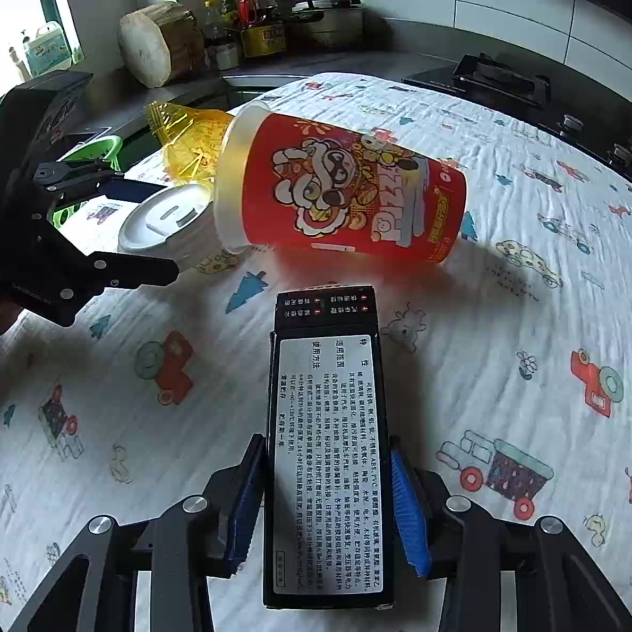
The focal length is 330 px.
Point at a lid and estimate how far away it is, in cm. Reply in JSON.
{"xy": [165, 218], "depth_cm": 18.1}
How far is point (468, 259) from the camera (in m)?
0.178
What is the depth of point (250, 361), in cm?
15.7
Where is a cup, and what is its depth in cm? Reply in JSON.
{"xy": [350, 202], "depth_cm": 13.3}
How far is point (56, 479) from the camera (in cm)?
13.2
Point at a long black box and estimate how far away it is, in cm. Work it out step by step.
Location: (329, 425)
Edges: (267, 447), (389, 447)
Apparent size = 389 − 267 = 122 px
Actual size ≈ 4.2 cm
Distance = focal length × actual size / apparent size = 330 × 4.2 / 122 = 11.4 cm
